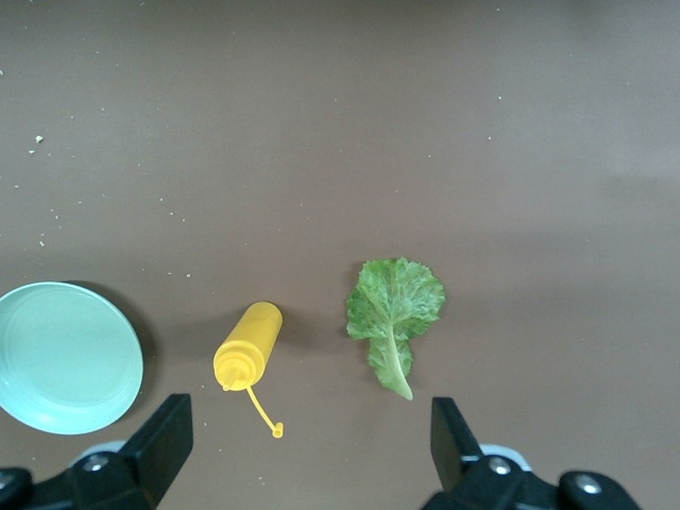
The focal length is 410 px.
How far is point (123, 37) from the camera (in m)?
0.453
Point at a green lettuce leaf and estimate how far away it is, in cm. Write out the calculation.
Location: (395, 302)
Endpoints: (373, 366), (409, 261)
Size in the image = sqrt((409 - 373)**2 + (366 - 261)**2) = 111 px
Real size ~ 13.7 cm
Distance from the camera = focal length * real size / size in the image = 410 * 13.7 / 111 = 50.6 cm
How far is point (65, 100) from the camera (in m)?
0.464
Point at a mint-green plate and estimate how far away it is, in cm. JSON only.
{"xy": [71, 366], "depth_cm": 52.0}
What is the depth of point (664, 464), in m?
0.559
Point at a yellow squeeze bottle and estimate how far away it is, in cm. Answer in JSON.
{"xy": [239, 363], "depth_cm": 36.4}
